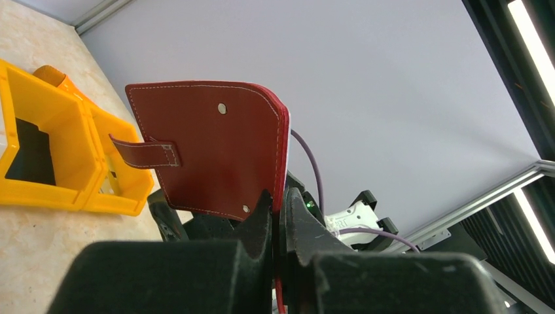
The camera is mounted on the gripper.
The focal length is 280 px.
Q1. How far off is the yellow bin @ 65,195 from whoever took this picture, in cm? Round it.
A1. 38cm from the camera.

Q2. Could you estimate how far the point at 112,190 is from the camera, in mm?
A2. I'd say 509mm.

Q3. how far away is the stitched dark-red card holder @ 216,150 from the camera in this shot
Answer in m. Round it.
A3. Roughly 0.16m from the viewpoint.

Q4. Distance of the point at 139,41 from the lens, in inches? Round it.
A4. It's about 31in away.

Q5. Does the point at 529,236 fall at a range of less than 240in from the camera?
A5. Yep.

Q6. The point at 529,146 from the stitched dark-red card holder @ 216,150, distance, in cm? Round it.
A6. That's roughly 101cm.

